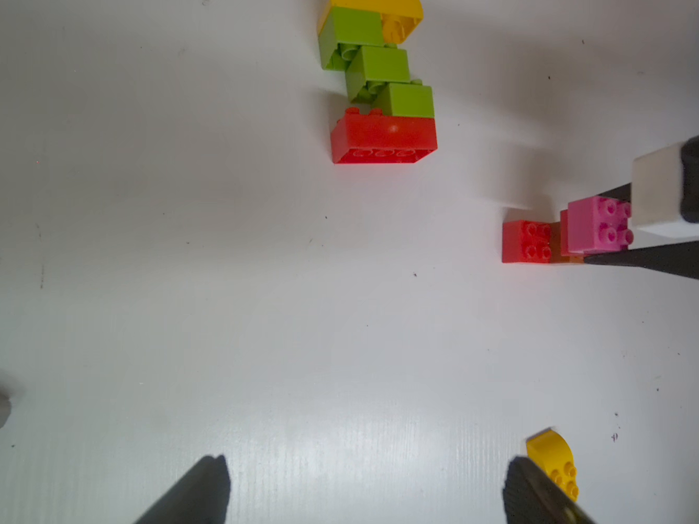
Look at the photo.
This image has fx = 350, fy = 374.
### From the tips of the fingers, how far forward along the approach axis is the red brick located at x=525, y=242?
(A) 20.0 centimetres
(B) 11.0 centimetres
A

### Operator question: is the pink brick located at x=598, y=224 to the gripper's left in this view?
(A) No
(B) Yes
A

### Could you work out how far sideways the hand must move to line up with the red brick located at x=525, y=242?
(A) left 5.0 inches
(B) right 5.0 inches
B

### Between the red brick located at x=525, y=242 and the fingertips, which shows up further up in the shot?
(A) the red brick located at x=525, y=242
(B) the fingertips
A

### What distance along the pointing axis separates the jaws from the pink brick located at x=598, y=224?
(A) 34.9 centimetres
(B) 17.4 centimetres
B

